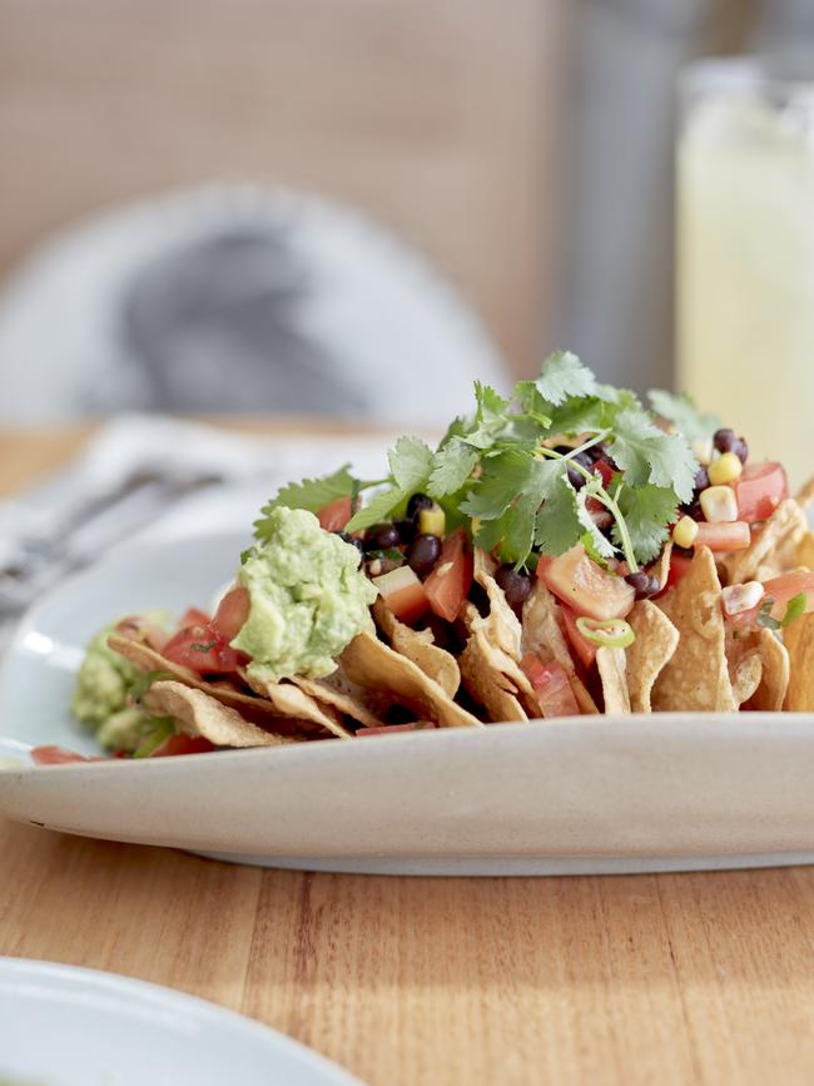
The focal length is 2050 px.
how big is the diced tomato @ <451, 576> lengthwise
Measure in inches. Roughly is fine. From one end to the other, the diced tomato @ <451, 576> is roughly 1 inch.
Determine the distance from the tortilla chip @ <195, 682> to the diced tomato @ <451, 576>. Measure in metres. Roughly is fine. Measured in 3D, the distance from the tortilla chip @ <195, 682> to the diced tomato @ <451, 576> is 0.08 metres.
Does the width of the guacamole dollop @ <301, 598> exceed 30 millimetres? Yes.
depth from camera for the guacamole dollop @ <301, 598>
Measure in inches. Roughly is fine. The camera sees the guacamole dollop @ <301, 598> at a depth of 21 inches.
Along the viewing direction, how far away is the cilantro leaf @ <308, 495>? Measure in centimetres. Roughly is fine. The cilantro leaf @ <308, 495> sits 61 centimetres from the camera.
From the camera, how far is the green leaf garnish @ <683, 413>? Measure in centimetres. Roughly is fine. Seen from the camera, the green leaf garnish @ <683, 413> lies at a depth of 63 centimetres.
